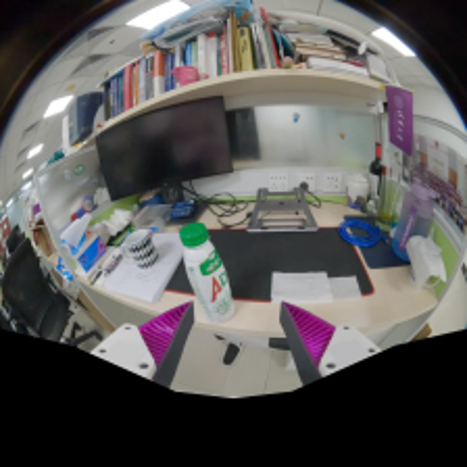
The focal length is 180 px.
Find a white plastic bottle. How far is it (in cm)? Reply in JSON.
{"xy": [207, 274], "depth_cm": 24.6}
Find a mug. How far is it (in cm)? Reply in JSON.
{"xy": [138, 244], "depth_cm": 43.0}
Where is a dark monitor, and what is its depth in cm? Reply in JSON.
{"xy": [186, 142], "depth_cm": 60.7}
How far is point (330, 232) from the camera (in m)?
0.524
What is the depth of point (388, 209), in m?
0.466
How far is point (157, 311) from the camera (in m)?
0.364
